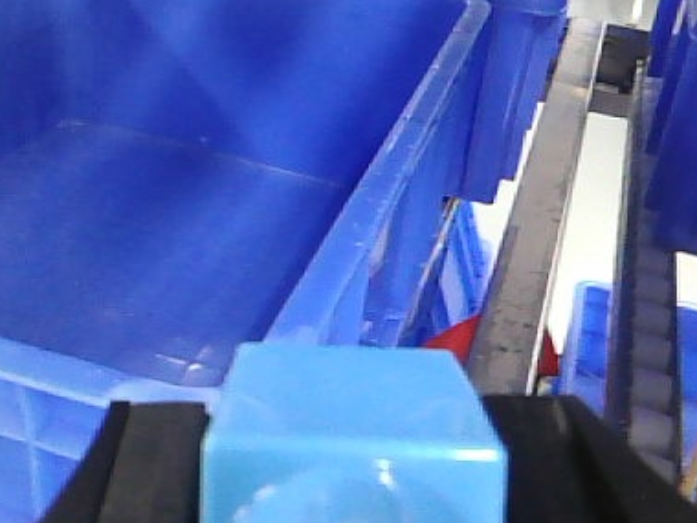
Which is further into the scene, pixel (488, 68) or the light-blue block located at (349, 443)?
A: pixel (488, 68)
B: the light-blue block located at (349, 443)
A

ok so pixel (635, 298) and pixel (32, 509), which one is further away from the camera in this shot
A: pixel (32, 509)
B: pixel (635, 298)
B

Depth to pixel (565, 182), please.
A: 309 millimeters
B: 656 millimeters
B

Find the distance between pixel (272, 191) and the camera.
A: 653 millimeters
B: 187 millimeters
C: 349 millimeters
A

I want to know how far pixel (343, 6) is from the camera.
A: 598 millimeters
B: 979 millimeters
A

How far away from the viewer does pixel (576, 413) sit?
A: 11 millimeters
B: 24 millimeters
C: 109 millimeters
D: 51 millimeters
C

